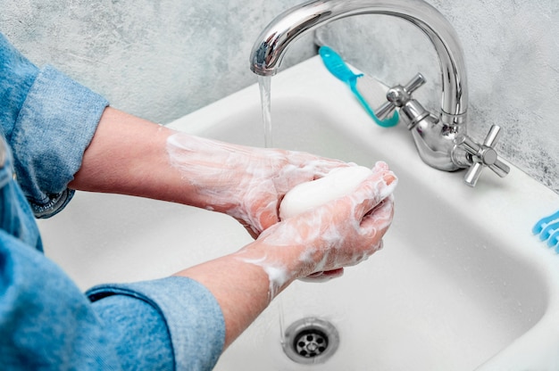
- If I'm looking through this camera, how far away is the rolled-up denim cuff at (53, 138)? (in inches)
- 33.4 inches
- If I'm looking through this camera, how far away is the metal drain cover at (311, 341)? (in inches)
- 41.5 inches
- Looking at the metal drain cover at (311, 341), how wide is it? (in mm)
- 68 millimeters
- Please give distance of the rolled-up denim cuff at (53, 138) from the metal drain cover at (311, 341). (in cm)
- 40.5 centimeters
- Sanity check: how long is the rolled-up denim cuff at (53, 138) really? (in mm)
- 141 millimeters
